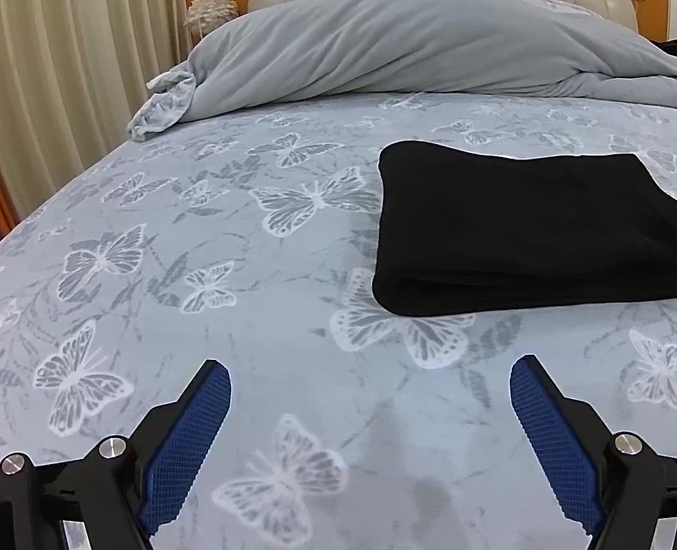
Which is the more distant of the bunched grey duvet @ x=421, y=47 and the butterfly-print bed @ x=255, y=341? Answer: The bunched grey duvet.
How much deeper does the black pants @ x=537, y=232 sit in the image than point x=453, y=493, in centimetres? Answer: 9.6 centimetres.
How far into the scene is point x=560, y=365, counting from the camera, in centimetres? Answer: 22.6 centimetres.
what is distance of point x=138, y=288 to the camera
Use centimetres. Answer: 34.8 centimetres.
What's the range from the camera to point x=91, y=441, in centimetres? Answer: 21.7 centimetres.
How far does point x=672, y=160 lie from the point of view of this shot, in centimetres? Answer: 46.8 centimetres.
Measure point x=214, y=403 to the butterfly-print bed @ x=255, y=341, straight line. Use centimetres. Answer: 17.6 centimetres.
Distance between the black pants @ x=537, y=232 and point x=672, y=160 please
Use centimetres. Answer: 47.5 centimetres.
